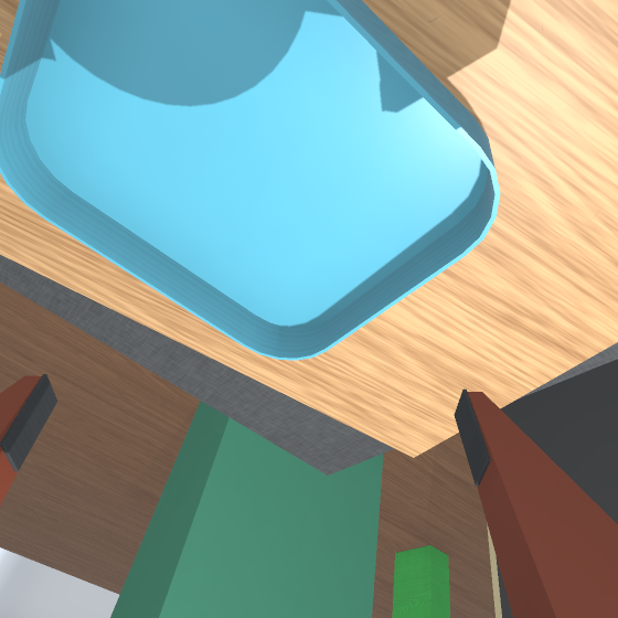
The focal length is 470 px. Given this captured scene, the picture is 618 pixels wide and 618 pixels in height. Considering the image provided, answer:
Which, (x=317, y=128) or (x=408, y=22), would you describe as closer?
(x=408, y=22)

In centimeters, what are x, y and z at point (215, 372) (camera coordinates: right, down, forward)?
(-7.1, 4.8, 36.2)

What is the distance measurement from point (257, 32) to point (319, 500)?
1.47 metres

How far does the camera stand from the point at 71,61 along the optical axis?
21.3 centimetres

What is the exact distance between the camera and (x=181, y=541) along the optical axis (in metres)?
1.17

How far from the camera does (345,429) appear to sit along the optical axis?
0.38 metres

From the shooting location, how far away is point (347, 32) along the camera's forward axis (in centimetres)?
18.6

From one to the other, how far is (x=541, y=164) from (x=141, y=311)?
0.839 feet

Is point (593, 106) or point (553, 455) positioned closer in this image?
point (593, 106)

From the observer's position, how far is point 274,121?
215mm

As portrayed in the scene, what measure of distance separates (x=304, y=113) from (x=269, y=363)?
0.601 ft

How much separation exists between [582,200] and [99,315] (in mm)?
306

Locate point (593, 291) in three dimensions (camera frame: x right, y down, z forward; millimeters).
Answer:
(150, -9, 251)

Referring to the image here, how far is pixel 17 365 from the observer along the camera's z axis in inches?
71.29

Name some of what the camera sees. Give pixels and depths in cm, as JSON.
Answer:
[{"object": "tray", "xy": [245, 157], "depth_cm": 23.0}]

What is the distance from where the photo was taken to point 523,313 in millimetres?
269

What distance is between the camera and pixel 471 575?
241.1 cm

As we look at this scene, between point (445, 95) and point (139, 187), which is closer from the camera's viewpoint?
point (445, 95)
